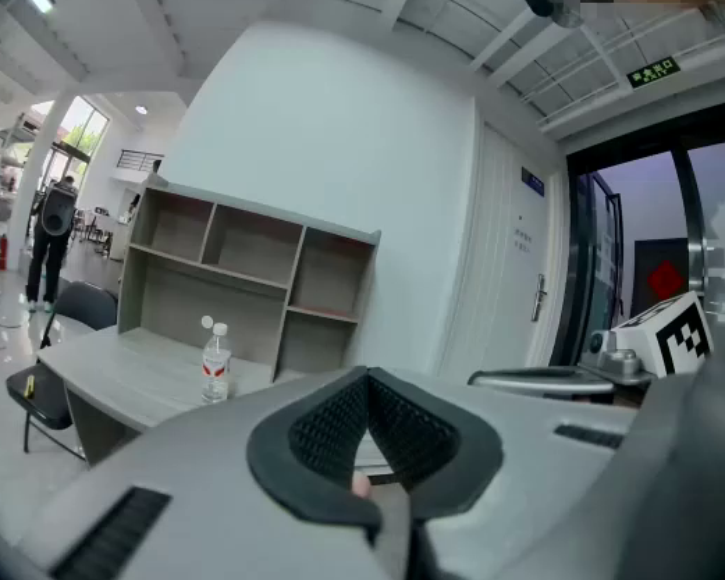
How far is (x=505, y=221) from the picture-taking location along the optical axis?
44.46 inches

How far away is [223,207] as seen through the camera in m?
0.623

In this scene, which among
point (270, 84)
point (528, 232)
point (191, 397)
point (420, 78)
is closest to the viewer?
point (191, 397)

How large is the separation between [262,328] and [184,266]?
0.402m

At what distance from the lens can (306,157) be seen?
2.508 feet

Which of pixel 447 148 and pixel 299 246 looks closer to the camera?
pixel 299 246

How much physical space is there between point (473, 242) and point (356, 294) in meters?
0.726

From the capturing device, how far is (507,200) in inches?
44.17

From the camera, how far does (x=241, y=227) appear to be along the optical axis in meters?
0.730

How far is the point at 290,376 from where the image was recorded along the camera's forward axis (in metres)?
0.781

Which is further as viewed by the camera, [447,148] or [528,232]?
[528,232]

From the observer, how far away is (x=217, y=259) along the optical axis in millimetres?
707

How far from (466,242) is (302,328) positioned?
90.0 cm

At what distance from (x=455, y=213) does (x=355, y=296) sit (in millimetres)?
671

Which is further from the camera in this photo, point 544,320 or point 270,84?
point 544,320

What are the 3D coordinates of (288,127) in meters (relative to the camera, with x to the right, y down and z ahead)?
(-0.325, -0.691, 0.724)

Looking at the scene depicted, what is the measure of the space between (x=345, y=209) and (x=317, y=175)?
184mm

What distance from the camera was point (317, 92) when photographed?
729 mm

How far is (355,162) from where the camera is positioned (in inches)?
32.27

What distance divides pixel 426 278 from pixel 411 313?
0.181 metres

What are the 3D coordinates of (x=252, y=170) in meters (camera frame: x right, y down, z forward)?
(-0.449, -0.474, 0.714)

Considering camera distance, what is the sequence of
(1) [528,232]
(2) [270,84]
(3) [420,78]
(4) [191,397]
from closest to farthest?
(4) [191,397] → (2) [270,84] → (3) [420,78] → (1) [528,232]

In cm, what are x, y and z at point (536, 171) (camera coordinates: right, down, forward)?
(137.4, -90.5, 120.2)
